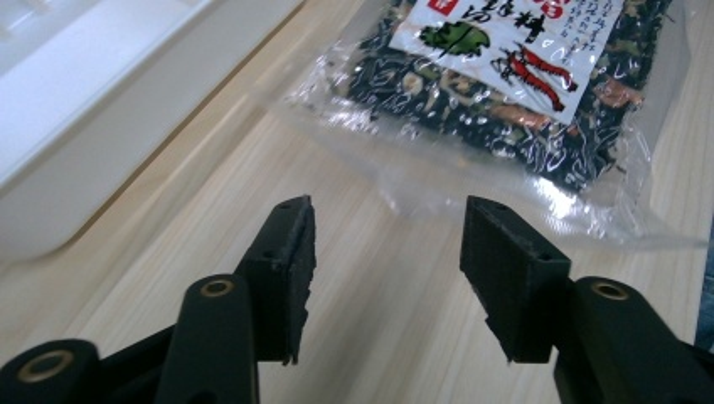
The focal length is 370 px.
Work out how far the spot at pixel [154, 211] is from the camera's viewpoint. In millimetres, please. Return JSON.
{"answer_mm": 168}
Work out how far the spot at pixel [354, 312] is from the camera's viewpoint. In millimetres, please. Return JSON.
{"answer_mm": 152}
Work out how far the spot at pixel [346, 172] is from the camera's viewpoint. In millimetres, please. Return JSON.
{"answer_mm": 178}
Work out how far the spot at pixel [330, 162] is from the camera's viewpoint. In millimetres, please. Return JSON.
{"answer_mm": 180}
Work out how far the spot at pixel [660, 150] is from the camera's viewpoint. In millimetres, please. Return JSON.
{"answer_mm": 185}
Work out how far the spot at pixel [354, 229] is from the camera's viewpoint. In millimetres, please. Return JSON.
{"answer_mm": 166}
